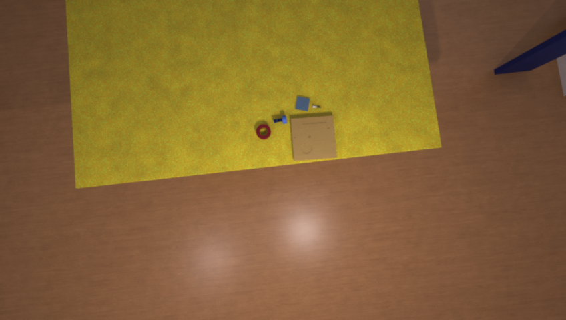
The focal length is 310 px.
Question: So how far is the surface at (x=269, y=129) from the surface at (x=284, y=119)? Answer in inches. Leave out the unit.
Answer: 3

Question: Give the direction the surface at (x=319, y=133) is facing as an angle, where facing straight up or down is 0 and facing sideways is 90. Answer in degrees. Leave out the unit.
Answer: 0

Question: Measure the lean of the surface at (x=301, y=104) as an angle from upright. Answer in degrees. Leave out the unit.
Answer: 90

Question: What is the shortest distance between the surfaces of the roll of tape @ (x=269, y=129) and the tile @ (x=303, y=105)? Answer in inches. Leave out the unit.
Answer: 5

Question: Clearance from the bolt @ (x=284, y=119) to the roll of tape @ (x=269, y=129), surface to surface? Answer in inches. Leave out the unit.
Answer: 1

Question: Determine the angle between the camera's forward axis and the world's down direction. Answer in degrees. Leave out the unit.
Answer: 5

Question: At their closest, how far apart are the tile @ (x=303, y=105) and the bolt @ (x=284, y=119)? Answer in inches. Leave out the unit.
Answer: 2

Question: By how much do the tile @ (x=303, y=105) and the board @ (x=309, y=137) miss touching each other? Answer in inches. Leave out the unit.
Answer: 1

